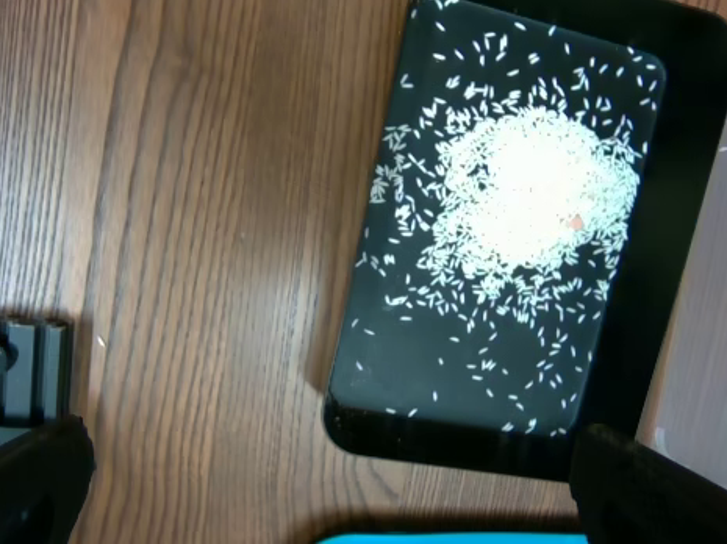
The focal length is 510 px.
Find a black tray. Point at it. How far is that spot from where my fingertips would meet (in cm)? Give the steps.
Where the fingertips would meet: pixel (328, 443), depth ~ 9.5 cm
Black tray: pixel (419, 408), depth ~ 31.6 cm
Forward = object depth - fingertip depth = 31.6 - 9.5 = 22.1 cm
Right of the fingertips ~ 5.5 cm
Down from the fingertips ~ 5.6 cm
Straight-line distance = sqrt(forward**2 + right**2 + down**2) = sqrt(22.1**2 + 5.5**2 + 5.6**2) = 23.5 cm
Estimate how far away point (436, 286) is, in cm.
30.6
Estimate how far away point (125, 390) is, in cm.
29.4
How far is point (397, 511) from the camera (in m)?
0.327
